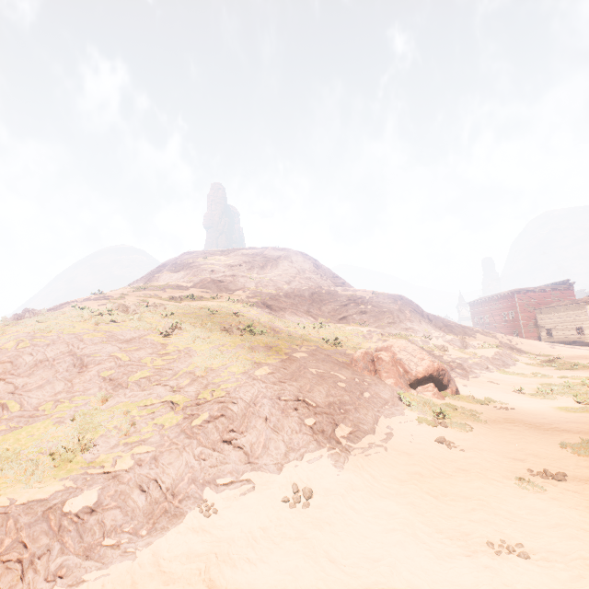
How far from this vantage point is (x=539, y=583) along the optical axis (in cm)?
439

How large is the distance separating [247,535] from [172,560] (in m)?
1.34

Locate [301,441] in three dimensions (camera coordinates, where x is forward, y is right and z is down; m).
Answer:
(8.61, 0.20, 4.29)

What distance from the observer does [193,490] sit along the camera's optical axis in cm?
674

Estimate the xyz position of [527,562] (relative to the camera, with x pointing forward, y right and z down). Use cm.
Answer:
(480, 380, 437)

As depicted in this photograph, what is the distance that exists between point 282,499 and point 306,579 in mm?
1955

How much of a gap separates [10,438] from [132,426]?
103 inches

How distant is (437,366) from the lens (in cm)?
1464

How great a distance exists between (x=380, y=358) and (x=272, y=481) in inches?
362

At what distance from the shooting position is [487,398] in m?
14.5

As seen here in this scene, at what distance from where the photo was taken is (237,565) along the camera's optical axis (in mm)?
5047

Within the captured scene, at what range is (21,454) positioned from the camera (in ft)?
21.7

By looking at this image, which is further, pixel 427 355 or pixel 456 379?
pixel 456 379

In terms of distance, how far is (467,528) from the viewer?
575cm

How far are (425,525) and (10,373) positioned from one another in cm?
1193

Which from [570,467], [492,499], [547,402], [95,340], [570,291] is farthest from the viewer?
[570,291]

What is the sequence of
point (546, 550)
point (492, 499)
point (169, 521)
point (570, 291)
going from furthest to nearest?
point (570, 291) > point (492, 499) > point (169, 521) > point (546, 550)

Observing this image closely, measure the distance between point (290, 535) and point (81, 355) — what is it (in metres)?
9.20

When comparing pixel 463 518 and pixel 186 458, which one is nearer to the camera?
pixel 463 518

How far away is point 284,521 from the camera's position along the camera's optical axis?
6.08 meters

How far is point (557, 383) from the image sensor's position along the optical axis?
19.4 m

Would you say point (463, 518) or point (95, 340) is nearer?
point (463, 518)

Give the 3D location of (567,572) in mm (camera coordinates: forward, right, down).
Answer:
(4547, 4213, 4298)
